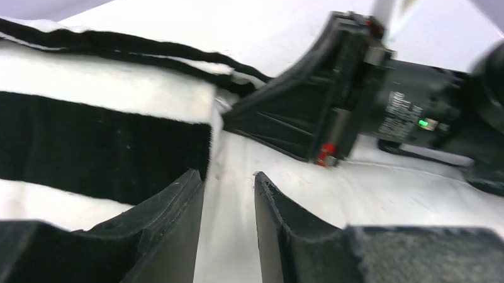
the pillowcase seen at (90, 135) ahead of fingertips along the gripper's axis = 0.043 m
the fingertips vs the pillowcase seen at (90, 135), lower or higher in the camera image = Lower
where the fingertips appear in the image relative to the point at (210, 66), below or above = Below
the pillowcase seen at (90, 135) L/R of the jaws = Left
